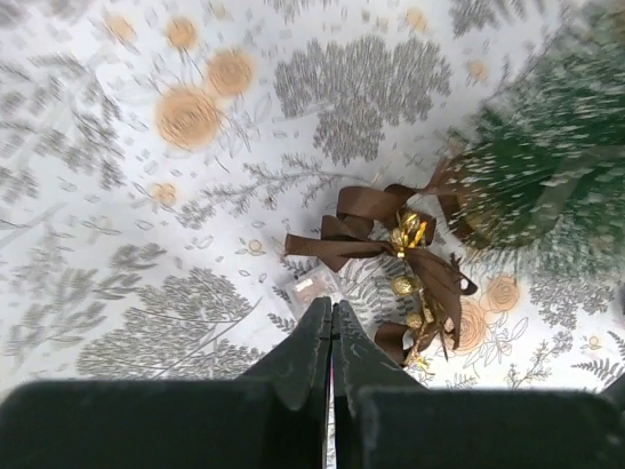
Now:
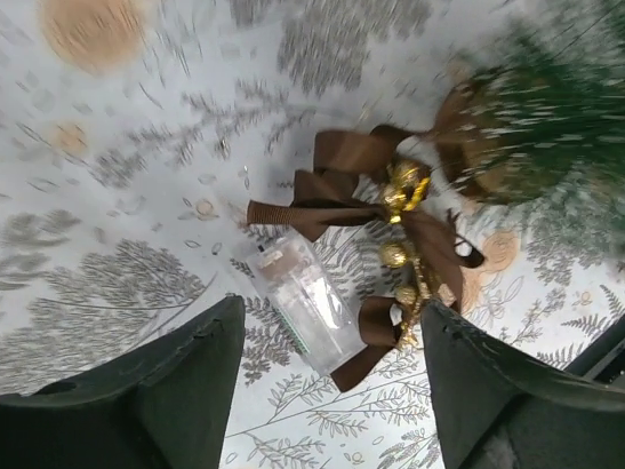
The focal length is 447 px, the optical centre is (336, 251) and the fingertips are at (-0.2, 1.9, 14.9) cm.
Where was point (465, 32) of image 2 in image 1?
[461, 118]
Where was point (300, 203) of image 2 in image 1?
[324, 238]
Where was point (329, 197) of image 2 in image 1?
[346, 233]
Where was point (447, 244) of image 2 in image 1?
[447, 277]
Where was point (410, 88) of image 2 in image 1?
[418, 159]
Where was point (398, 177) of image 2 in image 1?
[404, 223]
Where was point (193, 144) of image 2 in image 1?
[250, 199]
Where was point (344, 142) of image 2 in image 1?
[361, 195]
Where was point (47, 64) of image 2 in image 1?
[156, 144]
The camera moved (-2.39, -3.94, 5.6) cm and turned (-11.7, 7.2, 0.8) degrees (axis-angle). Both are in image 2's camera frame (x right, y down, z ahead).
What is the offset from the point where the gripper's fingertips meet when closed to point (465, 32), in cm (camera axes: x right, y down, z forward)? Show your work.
Same point in image 1: (461, 118)
Lens distortion: small
Without the rotation = (461, 118) rotated by (11.7, -7.2, -0.8) degrees = (408, 15)
Shift in x = 408 − 465 = -57 px
Pixels from centre = 408 − 336 = 72 px
Depth = (focal length × move right − pixels from centre × move ahead) ÷ shift = (447 × (-2.39) − 72 × 5.6) ÷ (-57) = (-1068.33 − 403.2) ÷ (-57) = -1471.53 ÷ (-57) = 25.8 cm
Right of the camera = (x − centre x) × depth ÷ focal length = (465 − 336) × 25.8 ÷ 447 = 7.4 cm
Down from the camera = (y − centre y) × depth ÷ focal length = (32 − 251) × 25.8 ÷ 447 = -12.6 cm
From the fingertips = (right, down, depth) − fingertips = (7.4, -12.6, 25.8) − (-0.2, 1.9, 14.9) = (7.6, -14.5, 10.9) cm
Between the fingers? no
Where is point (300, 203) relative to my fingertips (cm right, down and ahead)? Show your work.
Same point in image 1: (324, 238)
Lens distortion: small
Without the rotation = (324, 238) rotated by (11.7, -7.2, -0.8) degrees = (265, 145)
Shift in y = 145 − 203 = -58 px
Pixels from centre = 145 − 251 = -106 px
Depth = (focal length × move down − pixels from centre × move ahead) ÷ shift = (447 × (-3.94) − (-106) × 5.6) ÷ (-58) = (-1761.18 − (-593.6)) ÷ (-58) = -1167.58 ÷ (-58) = 20.1 cm
Right of the camera = (x − centre x) × depth ÷ focal length = (300 − 336) × 20.1 ÷ 447 = -1.6 cm
Down from the camera = (y − centre y) × depth ÷ focal length = (203 − 251) × 20.1 ÷ 447 = -2.2 cm
From the fingertips = (right, down, depth) − fingertips = (-1.6, -2.2, 20.1) − (-0.2, 1.9, 14.9) = (-1.4, -4.1, 5.2) cm
Between the fingers? no
